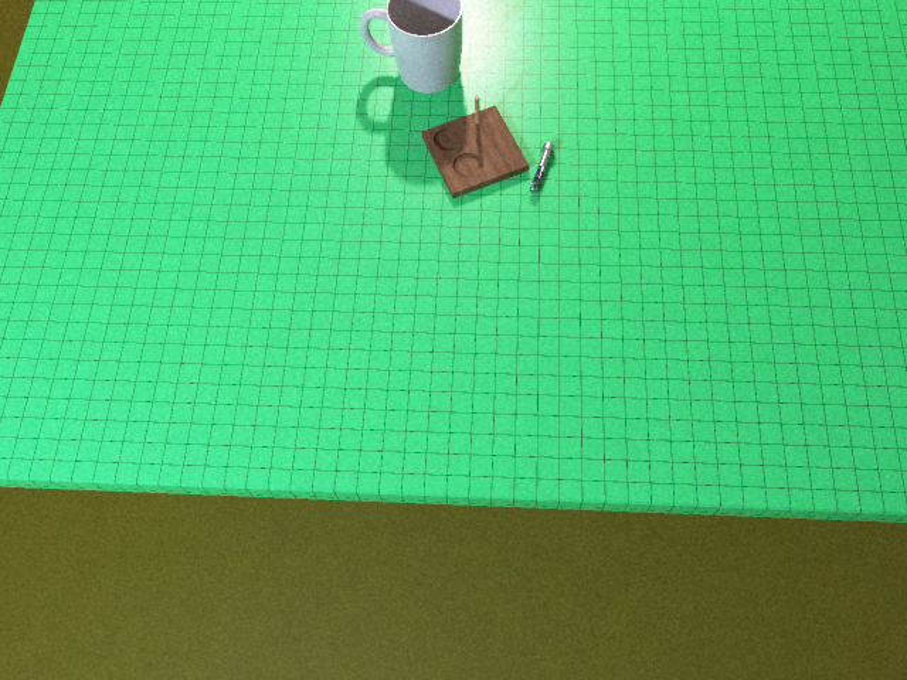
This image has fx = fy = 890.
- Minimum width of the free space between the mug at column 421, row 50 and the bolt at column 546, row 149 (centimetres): 12.3
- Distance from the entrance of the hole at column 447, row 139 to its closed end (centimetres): 0.6
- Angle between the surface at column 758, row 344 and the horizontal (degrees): 0
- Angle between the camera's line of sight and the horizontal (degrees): 65
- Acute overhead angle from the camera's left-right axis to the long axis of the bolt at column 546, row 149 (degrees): 71
